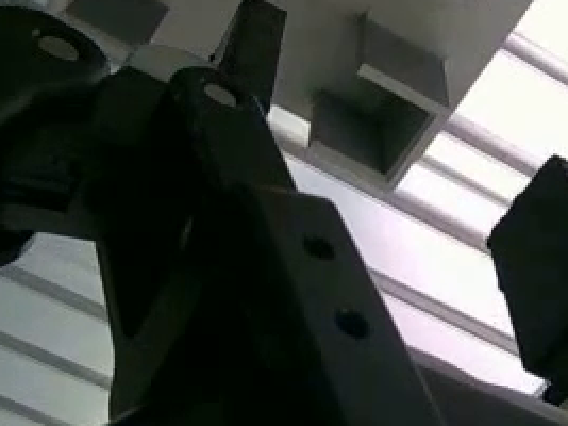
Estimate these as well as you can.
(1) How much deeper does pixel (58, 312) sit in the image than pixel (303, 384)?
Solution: by 317 mm
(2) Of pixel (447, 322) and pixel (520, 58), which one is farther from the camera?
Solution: Probably pixel (447, 322).
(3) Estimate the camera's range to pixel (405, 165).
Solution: About 278 mm.
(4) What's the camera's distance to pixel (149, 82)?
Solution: Close to 117 mm.
